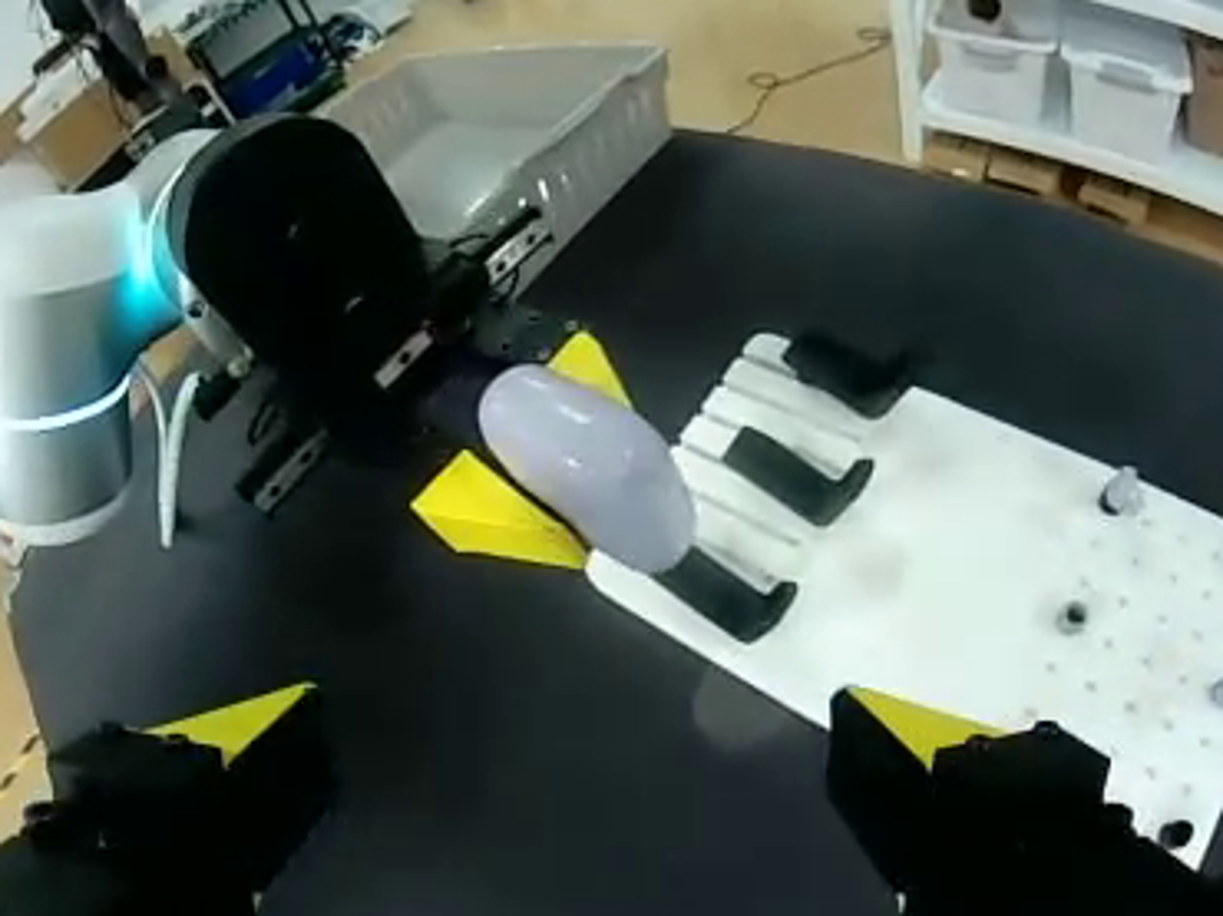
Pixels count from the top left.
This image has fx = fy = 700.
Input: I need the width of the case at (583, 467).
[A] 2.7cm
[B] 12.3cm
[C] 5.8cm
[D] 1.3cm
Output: [A]
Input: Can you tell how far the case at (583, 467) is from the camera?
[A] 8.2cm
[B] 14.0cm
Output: [B]
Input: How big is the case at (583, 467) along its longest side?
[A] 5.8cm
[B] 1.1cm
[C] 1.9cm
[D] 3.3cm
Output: [A]
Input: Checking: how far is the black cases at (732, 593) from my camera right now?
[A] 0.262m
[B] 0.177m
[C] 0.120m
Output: [A]
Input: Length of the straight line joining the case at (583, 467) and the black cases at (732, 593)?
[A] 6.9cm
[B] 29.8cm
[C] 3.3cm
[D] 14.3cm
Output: [D]
